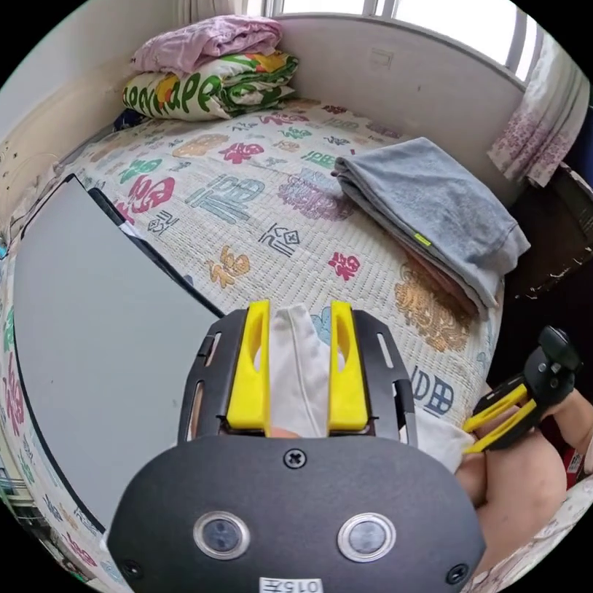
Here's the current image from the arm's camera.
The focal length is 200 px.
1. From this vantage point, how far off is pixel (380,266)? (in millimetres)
410 millimetres
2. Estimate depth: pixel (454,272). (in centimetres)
35.4 centimetres
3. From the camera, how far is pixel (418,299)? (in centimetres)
38.0 centimetres
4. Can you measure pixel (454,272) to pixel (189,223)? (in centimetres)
61.0 centimetres
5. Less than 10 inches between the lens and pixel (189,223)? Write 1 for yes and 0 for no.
0
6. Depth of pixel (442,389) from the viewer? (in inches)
12.0 inches
